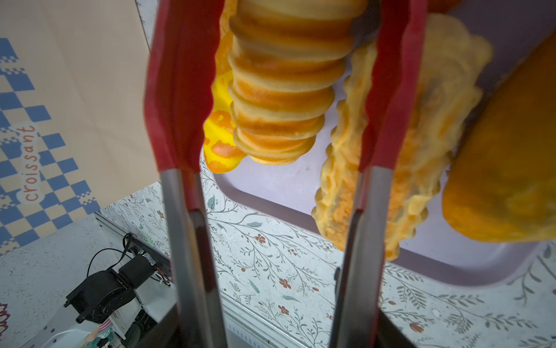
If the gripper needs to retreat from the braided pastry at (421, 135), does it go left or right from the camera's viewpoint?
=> left
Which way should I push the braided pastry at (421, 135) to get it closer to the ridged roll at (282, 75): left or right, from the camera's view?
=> left
